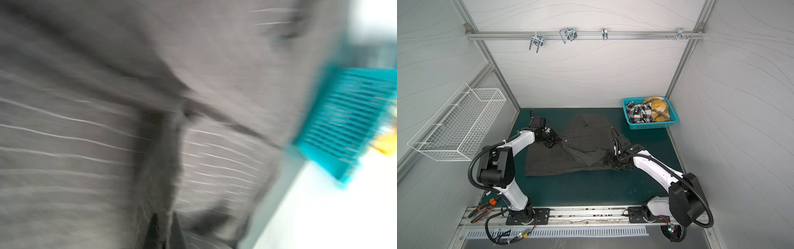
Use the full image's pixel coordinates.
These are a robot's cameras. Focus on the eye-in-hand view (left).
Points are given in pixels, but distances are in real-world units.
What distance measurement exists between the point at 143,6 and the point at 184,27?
0.036 metres

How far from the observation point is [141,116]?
15.0 cm

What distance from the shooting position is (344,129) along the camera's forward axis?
0.448 meters

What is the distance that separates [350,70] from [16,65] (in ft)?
1.818

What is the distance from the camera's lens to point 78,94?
10.8 centimetres

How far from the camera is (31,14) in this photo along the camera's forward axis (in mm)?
78

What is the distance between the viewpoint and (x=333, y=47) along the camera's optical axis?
0.416 m

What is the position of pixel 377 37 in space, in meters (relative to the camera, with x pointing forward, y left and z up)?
(0.468, -0.346, 0.163)

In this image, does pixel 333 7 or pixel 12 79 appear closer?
pixel 12 79

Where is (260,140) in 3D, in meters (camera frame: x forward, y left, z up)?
(0.336, -0.089, -0.020)

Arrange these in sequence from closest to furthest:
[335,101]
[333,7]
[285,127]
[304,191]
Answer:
[333,7] → [285,127] → [335,101] → [304,191]

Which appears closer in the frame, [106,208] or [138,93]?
[138,93]

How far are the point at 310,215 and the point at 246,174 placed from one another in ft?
1.537

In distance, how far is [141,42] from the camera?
123 mm

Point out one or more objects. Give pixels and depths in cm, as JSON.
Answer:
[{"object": "charcoal pinstriped shirt", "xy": [14, 123], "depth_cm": 9.0}]

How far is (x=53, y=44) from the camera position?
0.291ft

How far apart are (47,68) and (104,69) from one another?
1.19 inches

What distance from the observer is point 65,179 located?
125 mm
